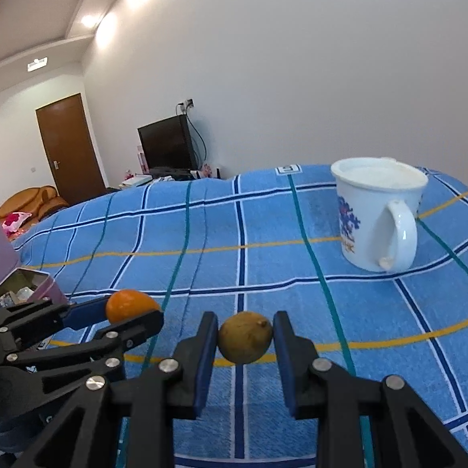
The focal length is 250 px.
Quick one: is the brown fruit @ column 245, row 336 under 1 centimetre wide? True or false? False
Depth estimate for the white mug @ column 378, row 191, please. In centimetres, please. 17.3 centimetres
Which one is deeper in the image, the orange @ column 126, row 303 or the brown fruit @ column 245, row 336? The orange
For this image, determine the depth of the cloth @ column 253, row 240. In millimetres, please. 305 millimetres
